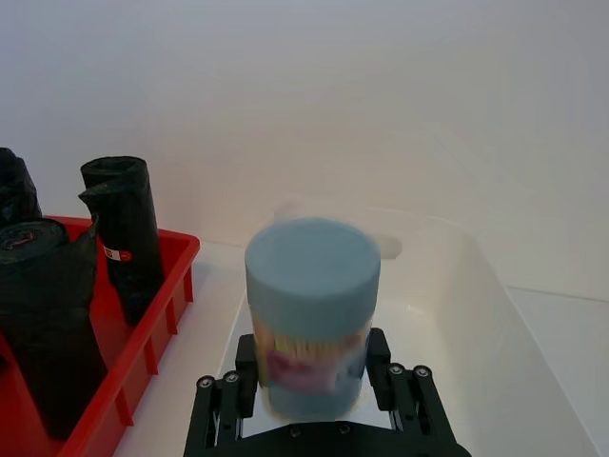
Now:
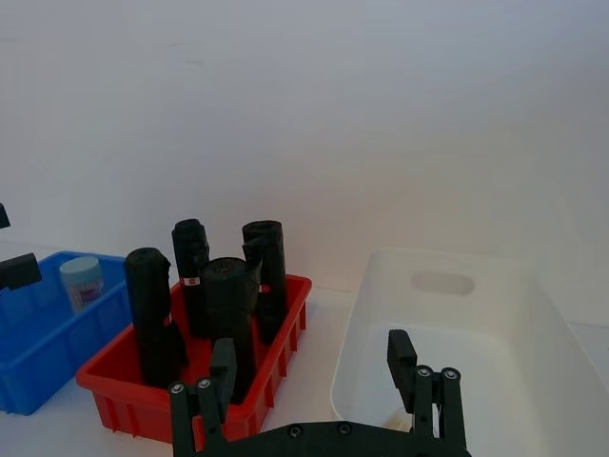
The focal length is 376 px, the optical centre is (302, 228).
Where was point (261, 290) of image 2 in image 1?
[118, 258]
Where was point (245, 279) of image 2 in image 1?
[58, 258]
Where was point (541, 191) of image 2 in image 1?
[488, 135]
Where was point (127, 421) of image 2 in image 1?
out of view
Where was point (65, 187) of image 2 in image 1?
out of view
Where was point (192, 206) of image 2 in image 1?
[32, 128]
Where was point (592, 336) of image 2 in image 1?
[513, 299]
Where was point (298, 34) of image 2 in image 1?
out of view
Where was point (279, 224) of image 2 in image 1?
[142, 162]
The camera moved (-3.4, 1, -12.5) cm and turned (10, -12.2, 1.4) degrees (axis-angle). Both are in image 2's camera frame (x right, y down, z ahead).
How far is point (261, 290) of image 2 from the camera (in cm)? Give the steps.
In image 1: (118, 258)
Lens distortion: small
With the camera's turn undone = (118, 258) rotated by (-10, 12.2, -1.4) degrees = (207, 324)
Disparity in x = 207 - 261 = -54 px
Pixels from centre = 207 - 302 = -95 px
Depth = (focal length × move right - pixels from centre × move ahead) / disparity = (376 × (-3.4) - (-95) × (-12.5)) / (-54) = (-1278.4 - 1187.5) / (-54) = -2465.9 / (-54) = 45.7 cm
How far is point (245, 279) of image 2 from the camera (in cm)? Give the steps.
In image 1: (58, 258)
Lens distortion: small
With the camera's turn undone = (58, 258) rotated by (-10, 12.2, -1.4) degrees = (156, 324)
Disparity in x = 156 - 245 = -89 px
Pixels from centre = 156 - 302 = -146 px
Depth = (focal length × move right - pixels from centre × move ahead) / disparity = (376 × (-3.4) - (-146) × (-12.5)) / (-89) = (-1278.4 - 1825) / (-89) = -3103.4 / (-89) = 34.9 cm
